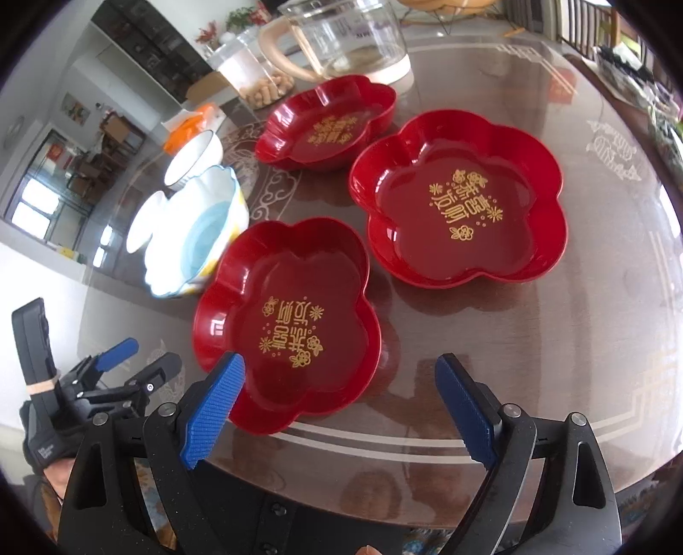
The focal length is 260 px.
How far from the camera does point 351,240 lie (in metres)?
0.196

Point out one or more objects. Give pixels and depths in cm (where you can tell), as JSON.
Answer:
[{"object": "black-rimmed white bowl", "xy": [192, 157]}, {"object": "cream handle", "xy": [305, 72], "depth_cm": 32.7}]

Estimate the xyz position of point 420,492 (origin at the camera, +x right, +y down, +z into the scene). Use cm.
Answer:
(6.1, 15.5, 14.2)

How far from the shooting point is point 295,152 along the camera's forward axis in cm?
30.1

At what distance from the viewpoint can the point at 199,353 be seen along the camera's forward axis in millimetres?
210

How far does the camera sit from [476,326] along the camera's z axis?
17.0cm

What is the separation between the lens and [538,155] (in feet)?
0.498

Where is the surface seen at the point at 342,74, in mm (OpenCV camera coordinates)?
(6, -311, 303)

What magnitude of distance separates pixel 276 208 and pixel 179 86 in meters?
3.619

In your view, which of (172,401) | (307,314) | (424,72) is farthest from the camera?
(424,72)

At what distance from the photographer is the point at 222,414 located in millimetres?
86

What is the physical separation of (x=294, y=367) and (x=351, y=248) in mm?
106

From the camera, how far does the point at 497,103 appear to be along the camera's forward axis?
0.221 metres

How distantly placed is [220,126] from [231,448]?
0.579 metres

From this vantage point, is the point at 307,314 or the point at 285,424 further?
the point at 307,314

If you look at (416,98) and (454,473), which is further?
(416,98)

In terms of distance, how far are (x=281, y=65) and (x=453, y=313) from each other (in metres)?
0.428

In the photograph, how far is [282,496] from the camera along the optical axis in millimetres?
176
